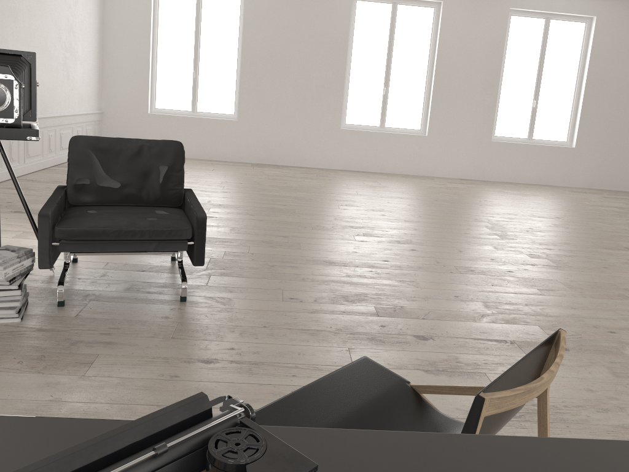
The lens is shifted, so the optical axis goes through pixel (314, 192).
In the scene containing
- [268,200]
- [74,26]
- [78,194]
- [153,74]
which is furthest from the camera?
[153,74]

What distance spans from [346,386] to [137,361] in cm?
132

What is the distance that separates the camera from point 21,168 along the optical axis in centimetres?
738

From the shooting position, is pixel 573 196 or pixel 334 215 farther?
pixel 573 196

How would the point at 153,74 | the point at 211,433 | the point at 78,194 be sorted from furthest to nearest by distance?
1. the point at 153,74
2. the point at 78,194
3. the point at 211,433

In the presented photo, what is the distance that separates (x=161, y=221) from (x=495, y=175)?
919cm

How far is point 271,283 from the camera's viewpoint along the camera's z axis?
13.1 feet

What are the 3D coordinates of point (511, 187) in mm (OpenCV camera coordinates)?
(3829, -105, 10561)

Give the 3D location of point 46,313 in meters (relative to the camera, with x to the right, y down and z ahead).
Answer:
(-1.56, 0.70, 3.18)

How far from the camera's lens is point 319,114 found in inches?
427

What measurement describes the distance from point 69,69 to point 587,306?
822cm

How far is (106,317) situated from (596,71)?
10.9m

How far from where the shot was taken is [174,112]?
10.8 m

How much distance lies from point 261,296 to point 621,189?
10.4 m

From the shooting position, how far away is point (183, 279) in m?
3.53

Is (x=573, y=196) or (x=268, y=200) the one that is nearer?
(x=268, y=200)

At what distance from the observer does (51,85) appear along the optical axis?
8.21 meters

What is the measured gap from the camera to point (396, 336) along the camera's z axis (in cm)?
326

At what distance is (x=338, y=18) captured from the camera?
10542 millimetres

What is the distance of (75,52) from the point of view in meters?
9.06

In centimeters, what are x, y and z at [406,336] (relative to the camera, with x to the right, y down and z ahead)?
(55, 87, 327)

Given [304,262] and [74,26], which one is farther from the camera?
[74,26]

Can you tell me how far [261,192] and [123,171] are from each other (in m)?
3.85
